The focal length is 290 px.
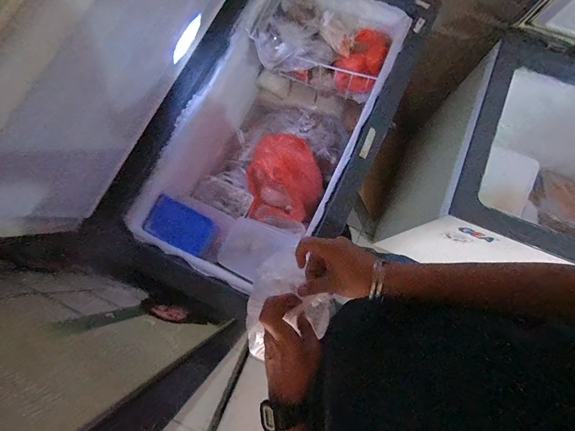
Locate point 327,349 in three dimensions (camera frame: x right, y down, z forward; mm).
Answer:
(62, 209, 454)

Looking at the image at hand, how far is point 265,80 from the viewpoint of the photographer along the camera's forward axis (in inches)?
44.50

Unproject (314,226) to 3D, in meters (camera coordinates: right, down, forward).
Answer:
(0.071, 0.028, 0.747)

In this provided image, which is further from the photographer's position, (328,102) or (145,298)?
(328,102)

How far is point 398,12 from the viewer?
0.86 m

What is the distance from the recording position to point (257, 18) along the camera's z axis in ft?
2.93

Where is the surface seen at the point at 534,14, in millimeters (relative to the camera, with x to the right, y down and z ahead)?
(644, -526, 750)

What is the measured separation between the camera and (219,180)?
103.6 cm

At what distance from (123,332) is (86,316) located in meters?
0.06

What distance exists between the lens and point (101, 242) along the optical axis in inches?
26.18

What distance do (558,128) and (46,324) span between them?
1521 mm

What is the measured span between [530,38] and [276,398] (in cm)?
112.2

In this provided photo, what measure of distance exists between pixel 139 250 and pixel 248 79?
757mm

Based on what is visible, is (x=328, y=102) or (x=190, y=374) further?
(x=328, y=102)

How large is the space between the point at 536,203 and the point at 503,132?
11.42 inches

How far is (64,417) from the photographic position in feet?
1.07

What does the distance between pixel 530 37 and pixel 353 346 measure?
99.7cm

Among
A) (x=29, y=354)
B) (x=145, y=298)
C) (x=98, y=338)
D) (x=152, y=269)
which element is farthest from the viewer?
(x=152, y=269)

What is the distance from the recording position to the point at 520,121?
103.2 cm

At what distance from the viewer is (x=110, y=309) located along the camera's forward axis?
0.51m

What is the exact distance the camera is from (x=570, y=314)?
343mm

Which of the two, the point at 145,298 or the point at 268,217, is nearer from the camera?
the point at 145,298

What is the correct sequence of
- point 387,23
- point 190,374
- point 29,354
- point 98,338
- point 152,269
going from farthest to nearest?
1. point 387,23
2. point 152,269
3. point 190,374
4. point 98,338
5. point 29,354
